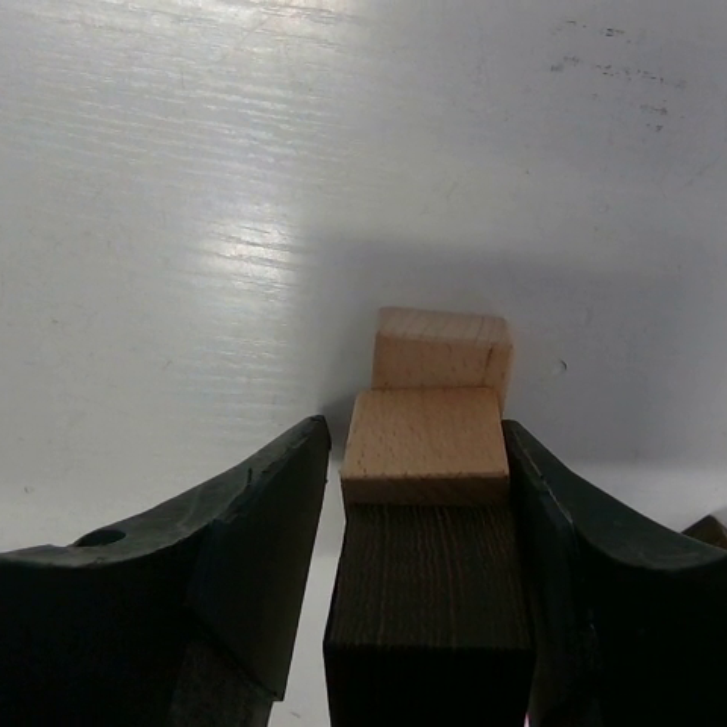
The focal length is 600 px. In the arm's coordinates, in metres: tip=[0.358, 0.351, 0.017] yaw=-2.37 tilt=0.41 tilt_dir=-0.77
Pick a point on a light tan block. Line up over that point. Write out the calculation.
Light tan block: pixel (424, 446)
Going straight down, the gripper lands at: (410, 434)
Gap right in the picture ≈ 0.005 m
Gap up in the picture ≈ 0.016 m (measured parallel to the ground, though from here the point appears below the landing spot)
Picture right, in the arm's axes = (cos(yaw), sin(yaw)) = (cos(-2.37), sin(-2.37)) = (-0.717, -0.697)
Picture up, in the arm's axes = (-sin(yaw), cos(yaw)) = (0.697, -0.717)
Move = gap right × picture right + gap up × picture up = 0.005 × (-0.717, -0.697) + 0.016 × (0.697, -0.717) = (0.008, -0.015) m
Goal = tip + move = (0.358, 0.351) + (0.008, -0.015) = (0.366, 0.336) m
Length of the move = √(0.008² + (-0.015)²) = 0.017 m
Lined up to begin with (within 0.02 m)? 0.017 < 0.02, so yes
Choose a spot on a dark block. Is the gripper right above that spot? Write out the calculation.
Dark block: pixel (427, 632)
Going straight down, the gripper lands at: (410, 434)
Gap right in the picture ≈ 0.007 m
Gap up in the picture ≈ 0.010 m (measured parallel to the ground, though from here the point appears below the landing spot)
Picture right, in the arm's axes = (cos(yaw), sin(yaw)) = (cos(-2.37), sin(-2.37)) = (-0.717, -0.697)
Picture up, in the arm's axes = (-sin(yaw), cos(yaw)) = (0.697, -0.717)
Move = gap right × picture right + gap up × picture up = 0.007 × (-0.717, -0.697) + 0.010 × (0.697, -0.717) = (0.002, -0.012) m
Goal = tip + move = (0.358, 0.351) + (0.002, -0.012) = (0.360, 0.339) m
Length of the move = √(0.002² + (-0.012)²) = 0.012 m
Lined up (within 0.02 m)? 0.012 < 0.02, so yes
